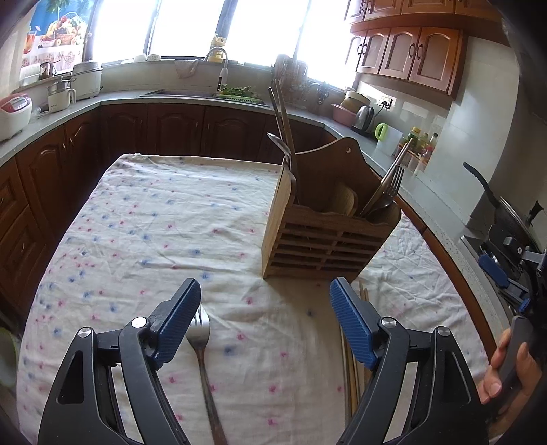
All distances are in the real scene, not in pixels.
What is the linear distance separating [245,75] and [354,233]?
5.324 feet

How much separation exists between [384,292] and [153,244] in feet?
1.183

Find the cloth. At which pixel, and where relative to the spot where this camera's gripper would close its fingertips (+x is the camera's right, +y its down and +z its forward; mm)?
(154, 222), offset (-167, -38, 164)

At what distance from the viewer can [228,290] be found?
0.795ft

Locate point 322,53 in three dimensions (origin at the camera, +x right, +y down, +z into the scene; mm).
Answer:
(533, -1545, 1382)

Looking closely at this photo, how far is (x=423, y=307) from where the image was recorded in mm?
275

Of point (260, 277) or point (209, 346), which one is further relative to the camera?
point (260, 277)

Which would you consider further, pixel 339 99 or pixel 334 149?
pixel 339 99

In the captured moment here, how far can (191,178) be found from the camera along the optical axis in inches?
16.14

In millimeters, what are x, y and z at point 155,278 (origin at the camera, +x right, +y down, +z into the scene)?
(-130, 65, 227)

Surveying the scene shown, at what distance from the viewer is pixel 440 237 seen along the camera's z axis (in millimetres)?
425

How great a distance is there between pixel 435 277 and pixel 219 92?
4.665 ft

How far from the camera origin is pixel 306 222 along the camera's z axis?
0.212 metres

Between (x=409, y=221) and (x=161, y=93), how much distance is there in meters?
1.614

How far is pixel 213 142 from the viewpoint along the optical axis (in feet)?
3.838

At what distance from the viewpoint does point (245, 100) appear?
44.04 inches

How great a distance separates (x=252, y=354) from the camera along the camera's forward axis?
188 millimetres

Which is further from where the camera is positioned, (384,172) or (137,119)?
(137,119)
